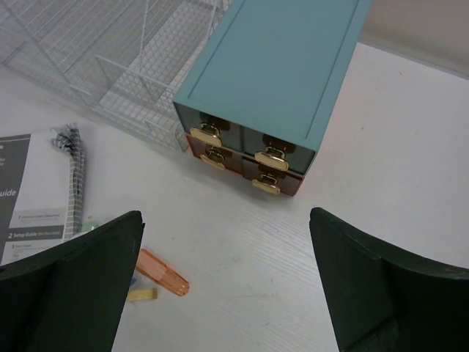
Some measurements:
Query: Would you say the organizer located at 254,100 is less than 10 cm from the gripper's fingertips?
A) Yes B) No
Result: B) No
Query: How much more forward travel do the fingers need to be level with the orange highlighter?
A) 19.3 cm B) 7.3 cm C) 4.5 cm D) 11.9 cm
Result: B) 7.3 cm
